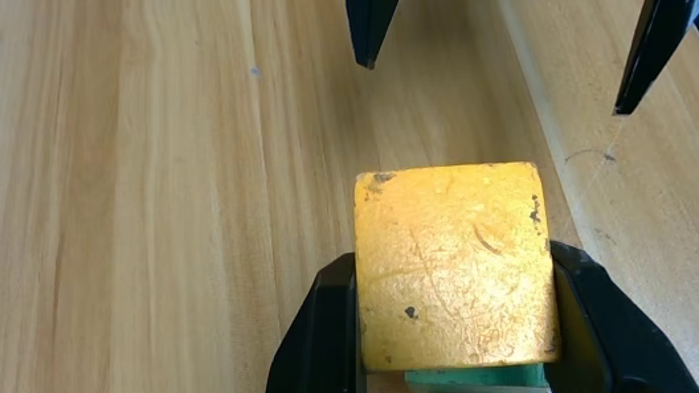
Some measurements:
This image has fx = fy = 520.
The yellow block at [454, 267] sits 0.105 metres from the camera.
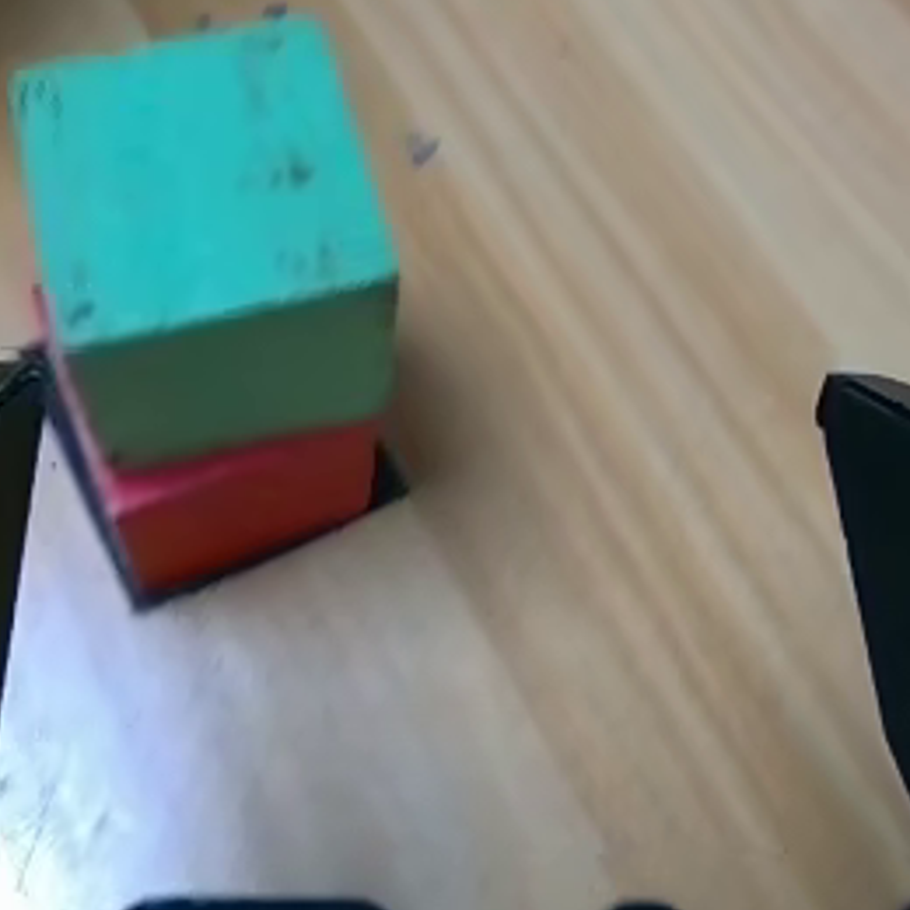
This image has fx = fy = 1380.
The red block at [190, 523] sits 0.208 metres from the camera.
